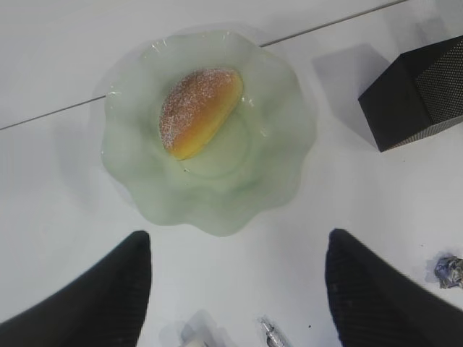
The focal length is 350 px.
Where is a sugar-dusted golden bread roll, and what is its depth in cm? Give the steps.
Location: (200, 103)
Endpoints: (166, 148), (226, 68)
Apparent size = sqrt((226 - 166)**2 + (148 - 68)**2) = 100 px
True size ~ 10.9 cm
Depth = focal length * true size / apparent size = 350 * 10.9 / 100 = 38.1 cm
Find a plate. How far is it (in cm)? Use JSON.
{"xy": [244, 173], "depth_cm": 40.9}
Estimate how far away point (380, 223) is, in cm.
40.3
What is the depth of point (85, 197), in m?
0.404
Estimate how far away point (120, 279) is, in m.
0.091
